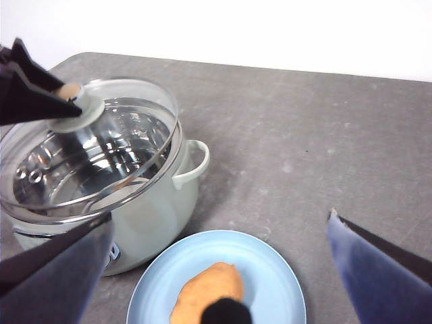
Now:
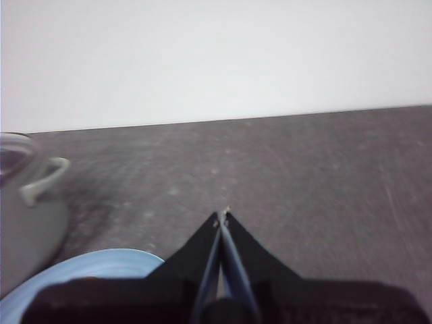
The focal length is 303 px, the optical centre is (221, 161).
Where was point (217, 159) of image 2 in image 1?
[334, 134]
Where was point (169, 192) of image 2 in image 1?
[283, 168]
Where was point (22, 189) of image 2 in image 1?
[175, 177]
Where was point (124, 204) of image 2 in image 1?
[240, 173]
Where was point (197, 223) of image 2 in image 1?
[311, 214]
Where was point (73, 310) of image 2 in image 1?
on the gripper
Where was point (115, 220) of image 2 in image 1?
[233, 189]
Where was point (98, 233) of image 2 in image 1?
[219, 200]
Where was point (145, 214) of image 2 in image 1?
[260, 191]
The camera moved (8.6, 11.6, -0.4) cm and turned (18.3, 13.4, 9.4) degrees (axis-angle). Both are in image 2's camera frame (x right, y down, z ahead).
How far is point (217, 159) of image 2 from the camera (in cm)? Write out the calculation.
Match in image 1: (334, 134)
Lens distortion: small
With the camera's turn undone = (334, 134) rotated by (-18.3, -13.4, -9.4) degrees = (262, 219)
Shift in y = 219 − 159 = 60 px
Pixels from centre = 219 − 161 = 58 px
Depth = (focal length × move down − pixels from centre × move ahead) ÷ shift = (303 × 11.6 − 58 × (-0.4)) ÷ 60 = (3514.8 − (-23.2)) ÷ 60 = 3538 ÷ 60 = 59.0 cm
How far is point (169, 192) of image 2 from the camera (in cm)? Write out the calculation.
Match in image 1: (283, 168)
Lens distortion: small
With the camera's turn undone = (283, 168) rotated by (-18.3, -13.4, -9.4) degrees = (221, 263)
Shift in y = 263 − 192 = 71 px
Pixels from centre = 263 − 161 = 102 px
Depth = (focal length × move down − pixels from centre × move ahead) ÷ shift = (303 × 11.6 − 102 × (-0.4)) ÷ 71 = (3514.8 − (-40.8)) ÷ 71 = 3555.6 ÷ 71 = 50.1 cm
